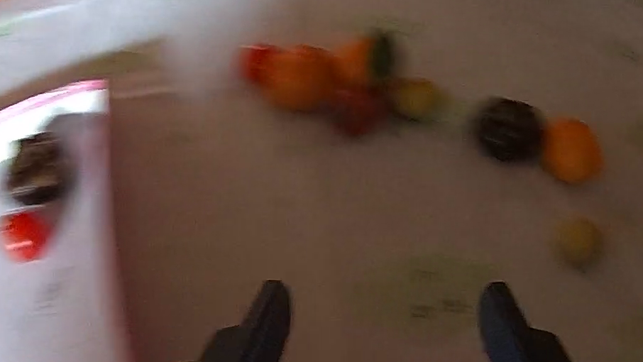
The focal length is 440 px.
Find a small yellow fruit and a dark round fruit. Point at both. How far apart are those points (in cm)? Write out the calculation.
Small yellow fruit: at (577, 241), depth ≈ 20.3 cm
Dark round fruit: at (506, 129), depth ≈ 24.3 cm
Gap across the image ≈ 6.5 cm
Depth gap = 24.3 − 20.3 = 4.0 cm
Total distance = √(gap across the image² + depth gap²) = √(6.5² + 4.0²) = 7.6 cm
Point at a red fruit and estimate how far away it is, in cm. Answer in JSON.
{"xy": [25, 236], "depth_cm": 15.3}
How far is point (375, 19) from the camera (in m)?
0.332
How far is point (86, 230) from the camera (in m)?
0.181
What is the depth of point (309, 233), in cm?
20.5
